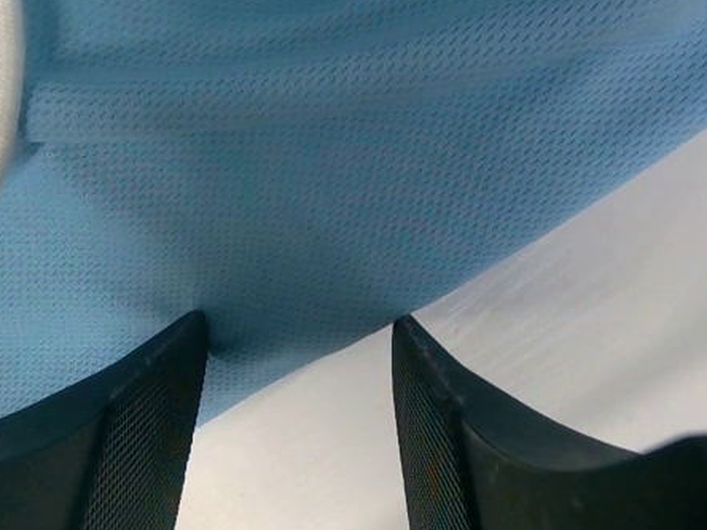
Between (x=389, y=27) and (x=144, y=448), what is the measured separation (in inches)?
3.22

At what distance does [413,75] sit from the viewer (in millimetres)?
111

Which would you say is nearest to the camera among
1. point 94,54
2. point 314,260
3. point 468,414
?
point 468,414

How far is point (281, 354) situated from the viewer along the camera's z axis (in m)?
0.151

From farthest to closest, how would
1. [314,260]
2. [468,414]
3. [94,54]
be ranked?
[314,260]
[94,54]
[468,414]

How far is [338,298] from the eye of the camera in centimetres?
14.2

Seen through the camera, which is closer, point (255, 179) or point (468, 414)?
point (468, 414)

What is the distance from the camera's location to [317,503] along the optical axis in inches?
7.66

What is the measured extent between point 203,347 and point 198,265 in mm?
19

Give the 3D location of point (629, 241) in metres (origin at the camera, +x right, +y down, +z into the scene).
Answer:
(0.065, -0.006, 0.150)

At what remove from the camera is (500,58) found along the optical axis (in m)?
0.111

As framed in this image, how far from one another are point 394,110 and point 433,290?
4.3 cm

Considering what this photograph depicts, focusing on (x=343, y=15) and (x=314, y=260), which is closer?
(x=343, y=15)

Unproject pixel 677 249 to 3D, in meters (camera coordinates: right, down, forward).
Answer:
(0.077, -0.004, 0.153)

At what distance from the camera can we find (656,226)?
0.149 m

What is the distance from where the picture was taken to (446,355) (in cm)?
11.5

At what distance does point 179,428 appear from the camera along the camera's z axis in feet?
0.387

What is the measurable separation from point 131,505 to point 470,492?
5.1 centimetres

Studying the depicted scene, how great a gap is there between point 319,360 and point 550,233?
6.5 centimetres

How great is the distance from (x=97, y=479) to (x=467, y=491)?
0.146 feet

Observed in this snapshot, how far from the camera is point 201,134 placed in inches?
4.69

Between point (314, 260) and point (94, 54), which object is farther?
point (314, 260)

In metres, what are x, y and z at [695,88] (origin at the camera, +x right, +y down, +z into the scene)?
(0.064, -0.033, 0.119)
